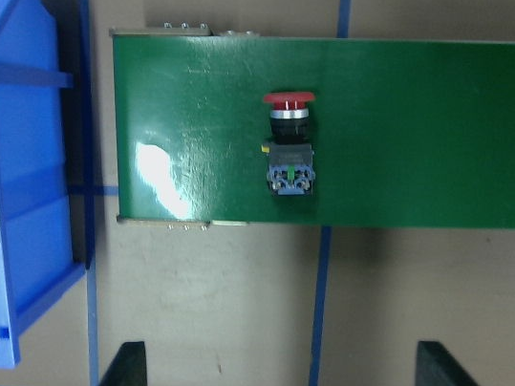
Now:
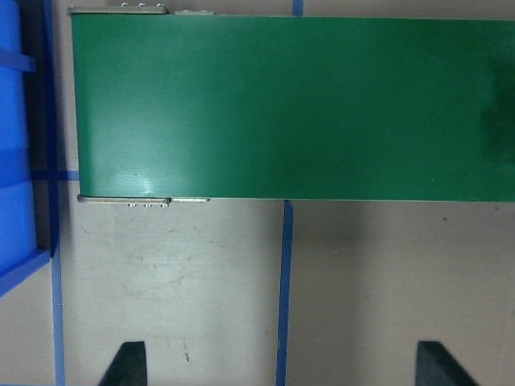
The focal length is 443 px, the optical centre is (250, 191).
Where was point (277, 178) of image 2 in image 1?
[318, 204]
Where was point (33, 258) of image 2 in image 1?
[70, 273]
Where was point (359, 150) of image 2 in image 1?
[404, 177]
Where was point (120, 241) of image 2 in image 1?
[156, 255]
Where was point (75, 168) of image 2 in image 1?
[111, 184]
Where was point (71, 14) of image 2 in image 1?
[112, 36]
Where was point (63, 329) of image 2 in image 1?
[99, 338]
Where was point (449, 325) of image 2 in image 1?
[485, 346]
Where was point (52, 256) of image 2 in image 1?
[87, 269]
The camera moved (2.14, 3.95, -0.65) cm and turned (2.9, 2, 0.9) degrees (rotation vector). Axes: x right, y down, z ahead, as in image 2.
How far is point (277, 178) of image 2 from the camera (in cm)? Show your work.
Match in image 1: (318, 204)
Lens distortion: small
Corrected for the turn = (318, 204) rotated by (-2.9, -2, -0.9) degrees = (303, 225)
Shift in y = 225 - 178 = 47 px
Pixels from centre = 225 - 191 = 34 px
Depth = (focal length × move down - pixels from centre × move ahead) / shift = (443 × 3.95 - 34 × (-0.65)) / 47 = (1749.85 - (-22.1)) / 47 = 1771.95 / 47 = 37.7 cm
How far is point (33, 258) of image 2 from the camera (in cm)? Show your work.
Match in image 1: (70, 273)
Lens distortion: small
Corrected for the turn = (70, 273) rotated by (-2.9, -2, -0.9) degrees = (51, 301)
Shift in y = 301 - 258 = 43 px
Pixels from centre = 301 - 191 = 110 px
Depth = (focal length × move down - pixels from centre × move ahead) / shift = (443 × 3.95 - 110 × (-0.65)) / 43 = (1749.85 - (-71.5)) / 43 = 1821.35 / 43 = 42.4 cm
